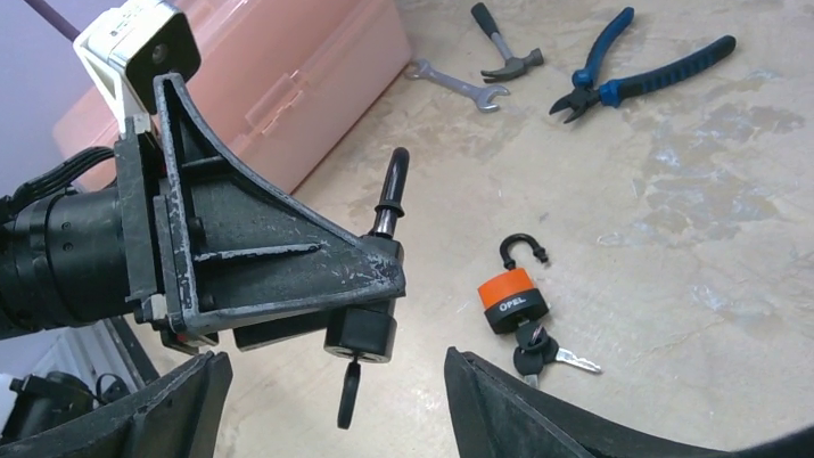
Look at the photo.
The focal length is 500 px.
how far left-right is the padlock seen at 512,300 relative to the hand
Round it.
14 centimeters to the right

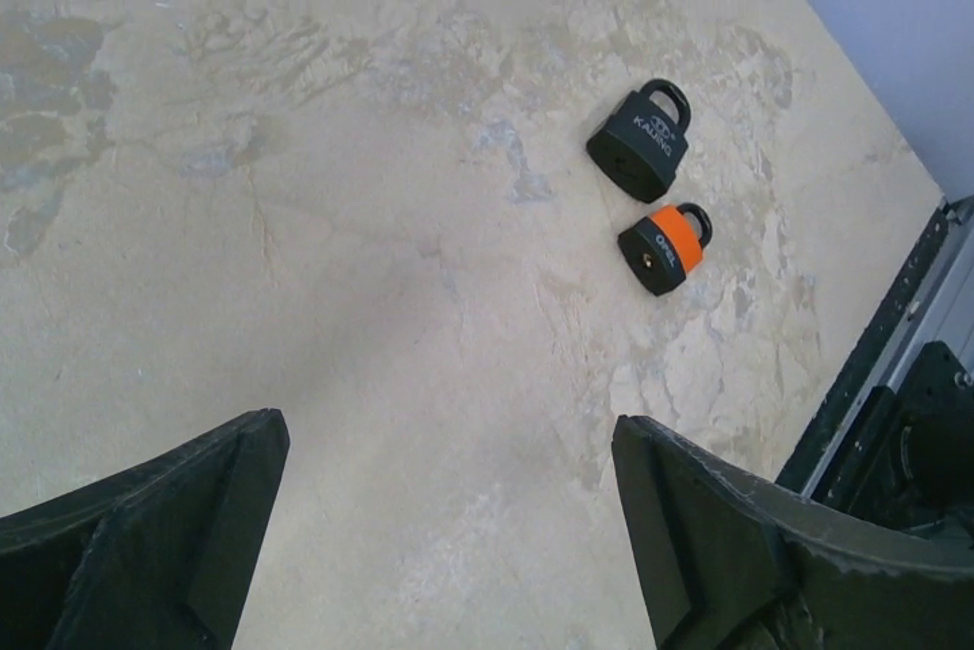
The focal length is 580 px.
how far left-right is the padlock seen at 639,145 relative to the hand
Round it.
10 centimeters to the right

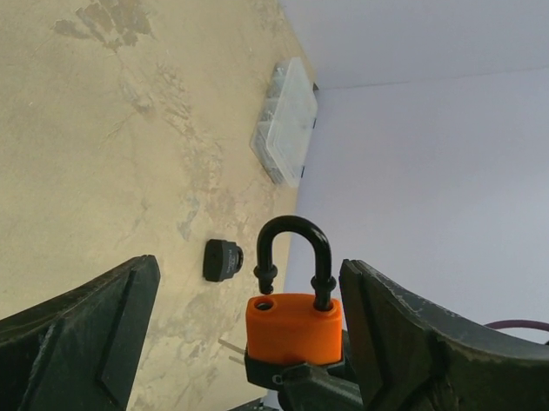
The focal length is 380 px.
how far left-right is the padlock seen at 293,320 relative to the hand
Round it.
2 centimeters to the right

